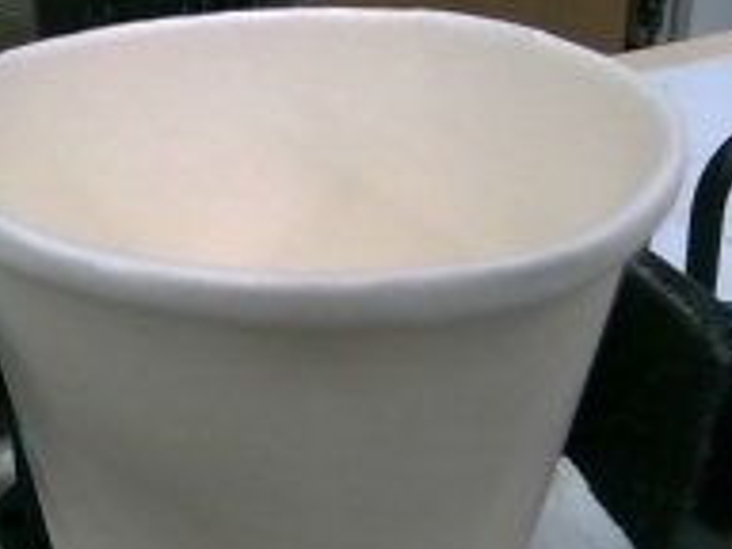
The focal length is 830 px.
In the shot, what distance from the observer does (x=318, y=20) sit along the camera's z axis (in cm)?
9.9

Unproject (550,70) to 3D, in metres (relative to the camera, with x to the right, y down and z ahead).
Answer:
(0.018, -0.021, 0.090)

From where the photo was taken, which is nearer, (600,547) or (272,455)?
(272,455)

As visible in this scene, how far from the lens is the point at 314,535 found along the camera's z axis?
0.066 metres

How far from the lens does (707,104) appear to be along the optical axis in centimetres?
53.2

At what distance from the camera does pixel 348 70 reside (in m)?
0.100

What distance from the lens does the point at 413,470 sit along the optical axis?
0.064 meters

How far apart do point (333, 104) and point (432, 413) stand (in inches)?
2.03

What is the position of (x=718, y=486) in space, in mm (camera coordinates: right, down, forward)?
(30, 19, 79)

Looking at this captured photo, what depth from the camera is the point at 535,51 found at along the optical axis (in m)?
0.092

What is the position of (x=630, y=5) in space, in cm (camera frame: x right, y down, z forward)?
(62.2, -65.0, 219.7)

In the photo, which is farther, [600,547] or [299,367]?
[600,547]

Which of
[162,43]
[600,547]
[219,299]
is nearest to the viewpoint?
[219,299]

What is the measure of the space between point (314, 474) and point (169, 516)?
14 millimetres

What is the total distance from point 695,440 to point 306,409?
38 mm

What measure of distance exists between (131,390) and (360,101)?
0.179 ft

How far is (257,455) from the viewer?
0.060 metres

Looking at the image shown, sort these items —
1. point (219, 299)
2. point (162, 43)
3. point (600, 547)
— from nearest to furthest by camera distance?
1. point (219, 299)
2. point (162, 43)
3. point (600, 547)

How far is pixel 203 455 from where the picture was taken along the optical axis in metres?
0.061

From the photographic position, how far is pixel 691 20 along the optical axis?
2.161 metres

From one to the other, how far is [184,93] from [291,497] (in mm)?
53

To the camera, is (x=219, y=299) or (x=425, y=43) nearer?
(x=219, y=299)

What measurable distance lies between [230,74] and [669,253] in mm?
324
